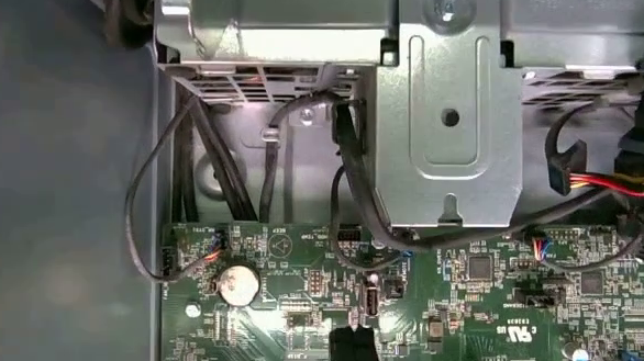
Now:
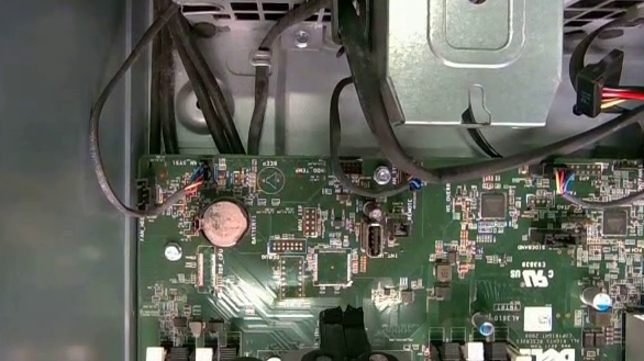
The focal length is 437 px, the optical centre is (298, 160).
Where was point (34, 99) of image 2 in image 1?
[85, 202]
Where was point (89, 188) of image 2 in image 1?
[124, 262]
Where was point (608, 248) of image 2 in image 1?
[586, 306]
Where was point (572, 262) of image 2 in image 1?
[553, 319]
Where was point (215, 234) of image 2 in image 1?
[231, 294]
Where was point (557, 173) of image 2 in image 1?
[535, 243]
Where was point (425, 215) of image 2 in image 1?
[419, 277]
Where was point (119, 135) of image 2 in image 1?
[147, 209]
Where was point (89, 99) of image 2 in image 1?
[124, 186]
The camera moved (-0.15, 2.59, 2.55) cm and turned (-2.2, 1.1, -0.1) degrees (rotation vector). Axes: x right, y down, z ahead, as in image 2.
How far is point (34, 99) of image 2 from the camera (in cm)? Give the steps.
Same point in image 1: (85, 202)
Lens distortion: small
With the camera's turn undone = (85, 202) rotated by (2.2, -1.1, 0.1) degrees = (75, 185)
Disparity in y = 185 - 99 = 86 px
Pixels from centre = 185 - 160 = 25 px
Depth = (focal length × move down - pixels from centre × move ahead) / disparity = (437 × 2.59 - 25 × 2.55) / 86 = (1131.83 - 63.75) / 86 = 1068.08 / 86 = 12.4 cm
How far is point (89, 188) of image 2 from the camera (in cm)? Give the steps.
Same point in image 1: (124, 262)
Lens distortion: small
With the camera's turn undone = (124, 262) rotated by (2.2, -1.1, 0.1) degrees = (116, 245)
Disparity in y = 245 - 188 = 57 px
Pixels from centre = 245 - 160 = 85 px
Depth = (focal length × move down - pixels from centre × move ahead) / disparity = (437 × 2.59 - 85 × 2.55) / 57 = (1131.83 - 216.75) / 57 = 915.08 / 57 = 16.1 cm
